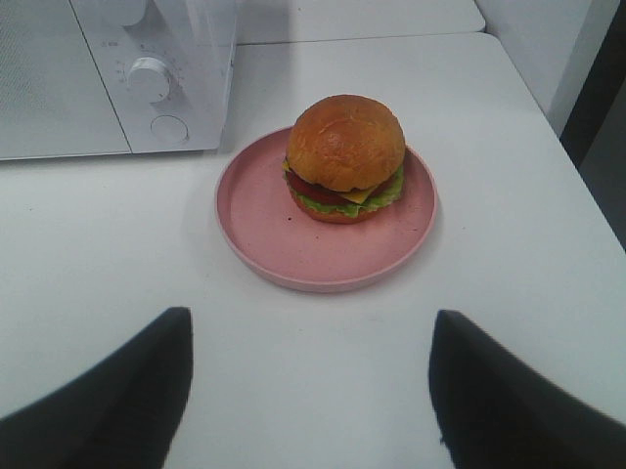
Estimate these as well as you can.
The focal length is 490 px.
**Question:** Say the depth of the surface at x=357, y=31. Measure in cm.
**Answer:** 67.2 cm from the camera.

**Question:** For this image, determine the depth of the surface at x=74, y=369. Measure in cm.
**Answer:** 37.4 cm.

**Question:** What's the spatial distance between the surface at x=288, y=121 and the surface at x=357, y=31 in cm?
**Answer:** My estimate is 20.7 cm.

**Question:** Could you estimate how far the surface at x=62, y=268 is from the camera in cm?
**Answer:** It's 43.5 cm away.

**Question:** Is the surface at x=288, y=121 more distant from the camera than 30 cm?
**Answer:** Yes

